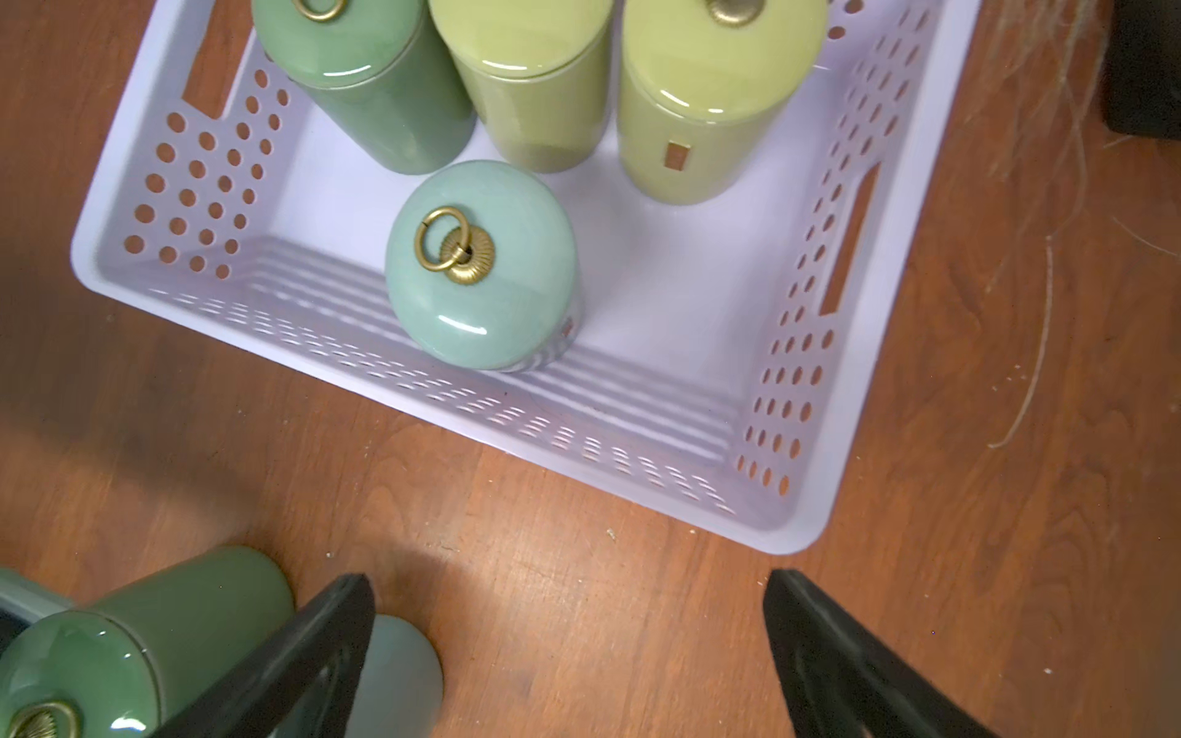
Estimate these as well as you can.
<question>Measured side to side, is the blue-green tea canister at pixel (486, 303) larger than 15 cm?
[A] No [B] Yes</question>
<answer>[A]</answer>
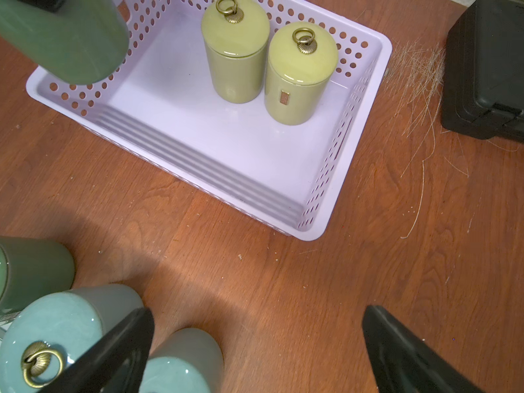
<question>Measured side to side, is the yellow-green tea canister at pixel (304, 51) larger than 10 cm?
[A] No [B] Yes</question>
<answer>[A]</answer>
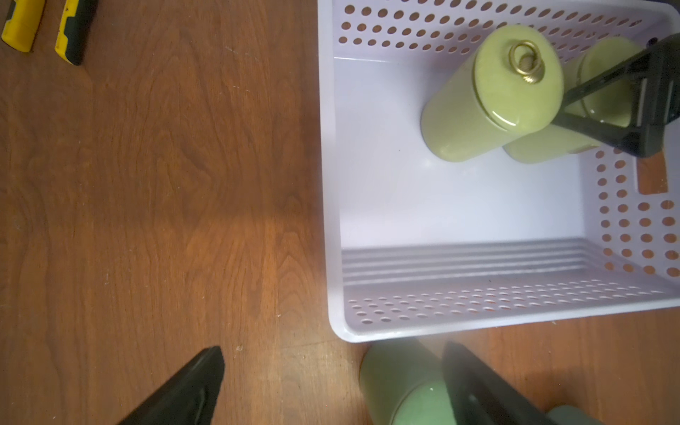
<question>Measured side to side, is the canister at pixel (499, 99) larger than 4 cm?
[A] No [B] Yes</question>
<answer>[B]</answer>
